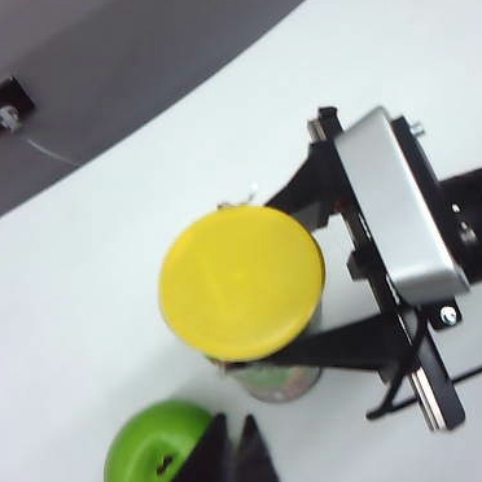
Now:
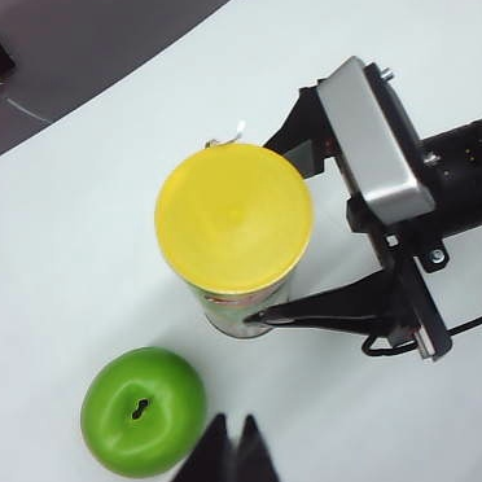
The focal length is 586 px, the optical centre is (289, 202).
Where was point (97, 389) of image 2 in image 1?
[120, 444]
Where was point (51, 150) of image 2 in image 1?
[73, 199]
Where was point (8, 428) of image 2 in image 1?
[29, 481]
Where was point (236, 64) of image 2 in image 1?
[254, 111]
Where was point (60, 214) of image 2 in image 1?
[82, 262]
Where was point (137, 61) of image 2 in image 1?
[154, 99]
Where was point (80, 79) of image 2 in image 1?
[98, 118]
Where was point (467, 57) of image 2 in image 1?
out of view
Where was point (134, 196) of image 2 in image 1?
[154, 243]
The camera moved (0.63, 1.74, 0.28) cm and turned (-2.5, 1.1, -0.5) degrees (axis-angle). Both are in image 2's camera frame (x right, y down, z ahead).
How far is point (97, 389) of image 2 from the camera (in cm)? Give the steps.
Same point in image 1: (120, 444)
Lens distortion: small
Without the rotation = (120, 444) rotated by (2.5, -1.1, 0.5) degrees = (109, 414)
Parallax in y = 414 - 389 = 25 px
Pixels from centre = 414 - 202 = 212 px
Depth = (focal length · move down - pixels from centre · move ahead) / parallax = (586 · 1.74 - 212 · 0.28) / 25 = (1019.64 - 59.36) / 25 = 960.28 / 25 = 38.4 cm
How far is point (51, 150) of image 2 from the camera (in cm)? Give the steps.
Same point in image 1: (73, 199)
Lens distortion: small
Without the rotation = (73, 199) rotated by (2.5, -1.1, 0.5) degrees = (60, 171)
Parallax in y = 171 - 150 = 21 px
Pixels from centre = 171 - 202 = -31 px
Depth = (focal length · move down - pixels from centre · move ahead) / parallax = (586 · 1.74 - (-31) · 0.28) / 21 = (1019.64 - (-8.68)) / 21 = 1028.32 / 21 = 49.0 cm
